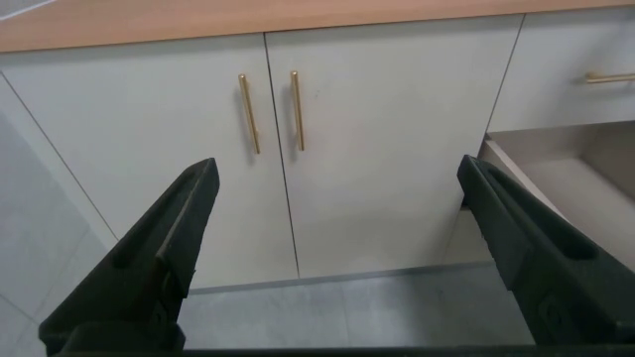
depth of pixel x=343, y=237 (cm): 80
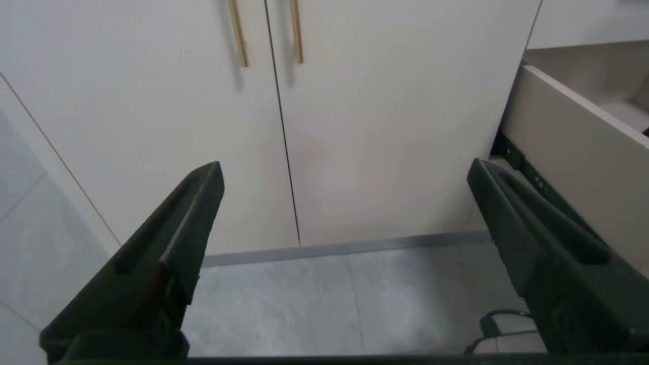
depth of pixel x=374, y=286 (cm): 82
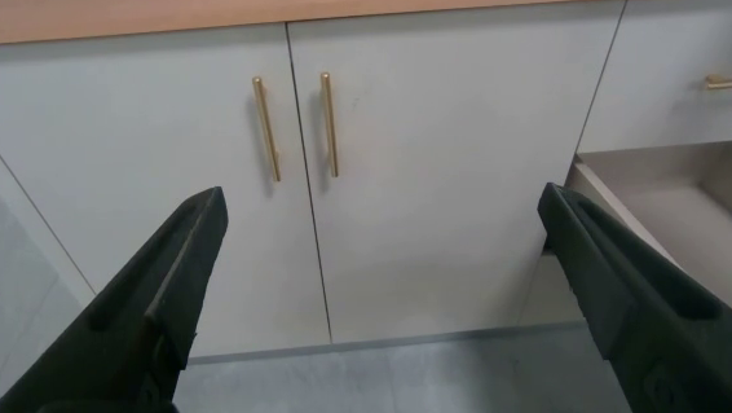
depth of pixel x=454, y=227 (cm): 71
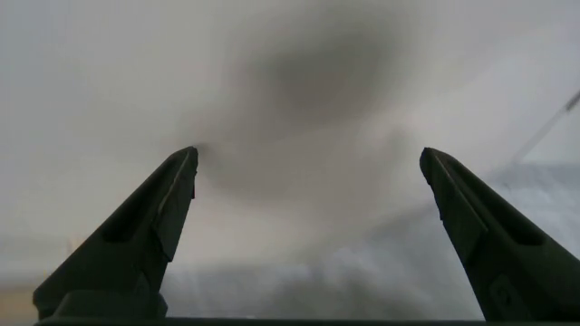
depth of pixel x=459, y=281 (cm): 57
